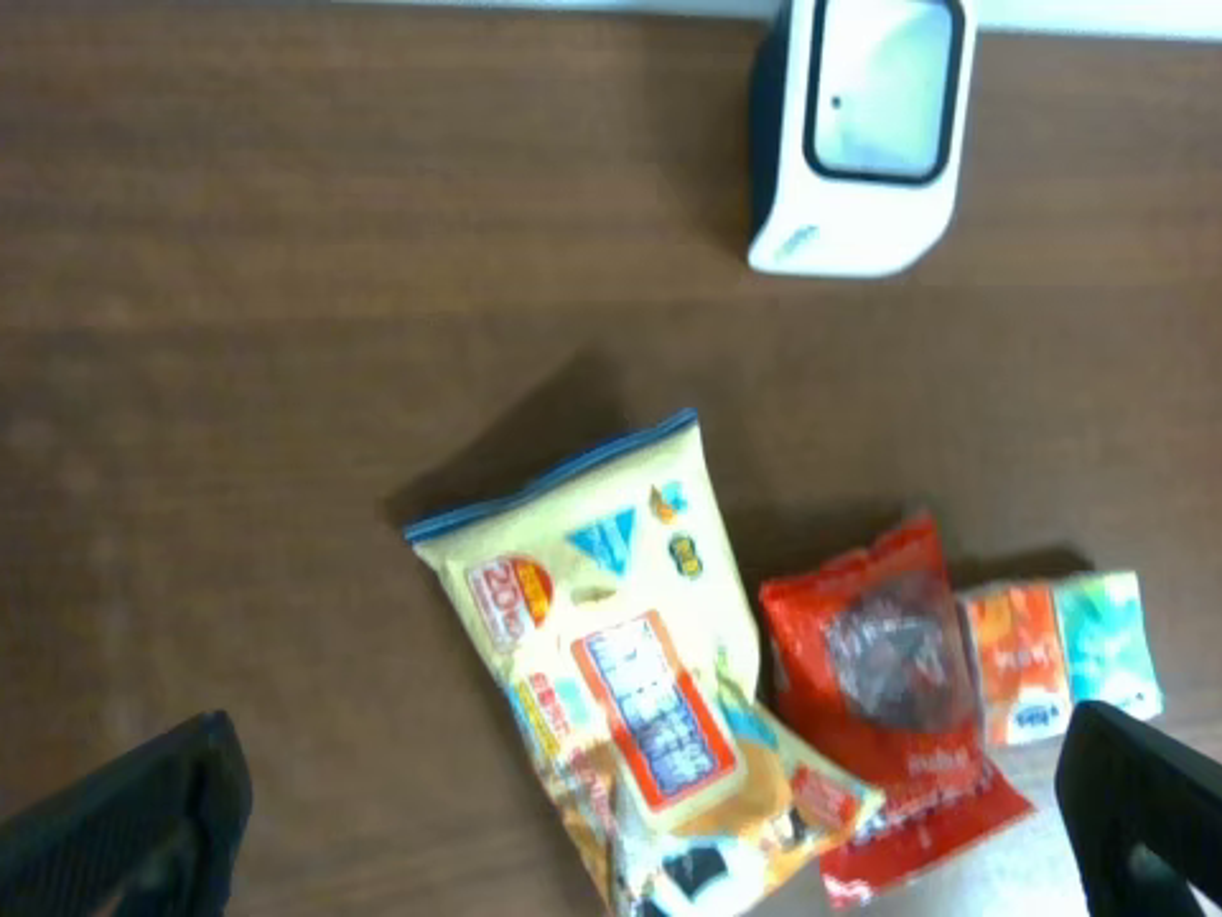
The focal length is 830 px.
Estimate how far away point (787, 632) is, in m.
0.383
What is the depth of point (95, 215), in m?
0.358
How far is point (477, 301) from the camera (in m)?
0.394
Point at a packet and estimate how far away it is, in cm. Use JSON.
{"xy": [586, 564], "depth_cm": 35.3}
